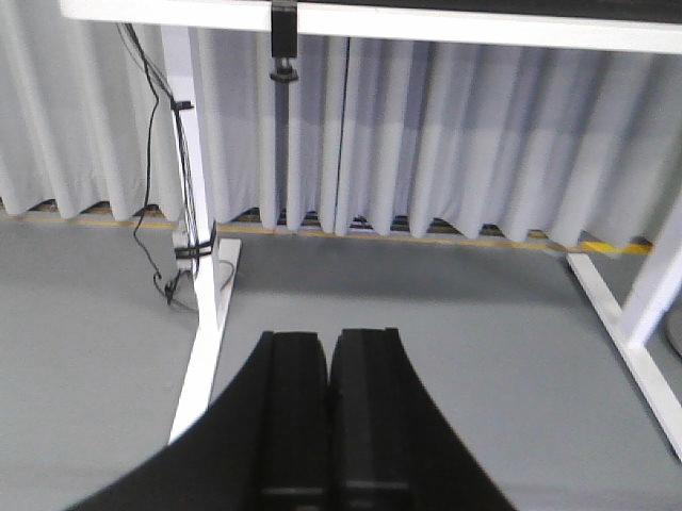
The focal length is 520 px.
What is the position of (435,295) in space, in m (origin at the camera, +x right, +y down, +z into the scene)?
(0.300, 0.179, 1.462)

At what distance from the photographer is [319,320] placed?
1.358m

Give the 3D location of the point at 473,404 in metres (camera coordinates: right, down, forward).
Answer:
(0.327, 0.388, 1.179)

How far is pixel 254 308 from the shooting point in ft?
4.546

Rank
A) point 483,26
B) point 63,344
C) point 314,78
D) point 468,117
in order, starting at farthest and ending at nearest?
point 468,117 > point 314,78 > point 63,344 > point 483,26

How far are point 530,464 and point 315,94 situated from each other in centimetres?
101.2

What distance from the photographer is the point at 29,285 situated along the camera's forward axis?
1.397 m

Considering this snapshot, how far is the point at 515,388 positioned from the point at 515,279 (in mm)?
403

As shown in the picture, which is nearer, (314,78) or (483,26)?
(483,26)

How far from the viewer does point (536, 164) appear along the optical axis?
149.5 cm

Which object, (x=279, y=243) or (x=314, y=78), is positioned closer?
(x=314, y=78)

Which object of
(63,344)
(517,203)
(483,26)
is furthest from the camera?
(517,203)

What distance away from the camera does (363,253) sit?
5.240 ft

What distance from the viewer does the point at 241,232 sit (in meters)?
1.648

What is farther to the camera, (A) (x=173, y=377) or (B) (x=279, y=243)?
(B) (x=279, y=243)

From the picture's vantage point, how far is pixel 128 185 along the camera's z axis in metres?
1.588

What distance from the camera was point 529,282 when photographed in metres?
1.532

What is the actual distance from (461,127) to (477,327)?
1.847 feet

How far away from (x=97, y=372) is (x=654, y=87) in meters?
1.572

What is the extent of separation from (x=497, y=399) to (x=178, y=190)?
1.058 meters

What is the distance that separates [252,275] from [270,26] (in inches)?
37.39

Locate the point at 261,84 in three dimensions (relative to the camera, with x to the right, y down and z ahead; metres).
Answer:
(-0.173, -0.385, 1.366)

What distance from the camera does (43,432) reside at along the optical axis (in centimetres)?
106.0
